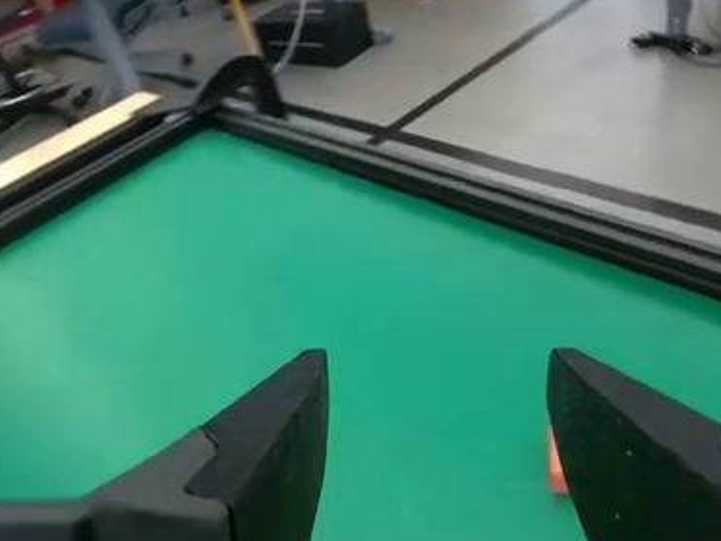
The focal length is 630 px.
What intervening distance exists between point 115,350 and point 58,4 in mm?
2778

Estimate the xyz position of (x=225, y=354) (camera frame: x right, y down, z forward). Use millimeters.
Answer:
(-78, 48, 362)

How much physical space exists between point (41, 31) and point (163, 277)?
106.13 inches

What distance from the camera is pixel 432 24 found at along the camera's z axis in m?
2.883

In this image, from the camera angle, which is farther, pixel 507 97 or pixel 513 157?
pixel 507 97

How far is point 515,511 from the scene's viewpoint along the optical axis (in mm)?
252

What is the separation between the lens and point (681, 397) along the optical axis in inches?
10.72

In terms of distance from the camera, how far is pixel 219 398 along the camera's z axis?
33.6cm

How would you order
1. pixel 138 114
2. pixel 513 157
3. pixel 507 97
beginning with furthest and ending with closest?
pixel 507 97 > pixel 513 157 > pixel 138 114

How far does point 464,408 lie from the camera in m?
0.295

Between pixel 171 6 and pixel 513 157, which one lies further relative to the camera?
pixel 171 6

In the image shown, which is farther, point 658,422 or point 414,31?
point 414,31

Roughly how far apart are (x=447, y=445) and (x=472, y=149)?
1.796 m

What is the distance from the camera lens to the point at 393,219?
0.424 metres

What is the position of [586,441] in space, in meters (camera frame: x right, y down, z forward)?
(0.032, 0.025, 0.089)

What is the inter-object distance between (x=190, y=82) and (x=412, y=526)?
2.866 meters

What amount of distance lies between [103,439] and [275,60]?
2742mm

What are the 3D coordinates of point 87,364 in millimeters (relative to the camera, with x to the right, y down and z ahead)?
(-165, 57, 382)

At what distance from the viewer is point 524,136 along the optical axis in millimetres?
1980

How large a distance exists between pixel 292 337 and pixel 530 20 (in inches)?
105.77

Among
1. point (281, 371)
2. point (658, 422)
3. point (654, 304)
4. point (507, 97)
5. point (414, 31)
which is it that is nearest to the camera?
point (658, 422)

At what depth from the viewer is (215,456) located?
0.219 feet

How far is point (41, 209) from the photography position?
519mm
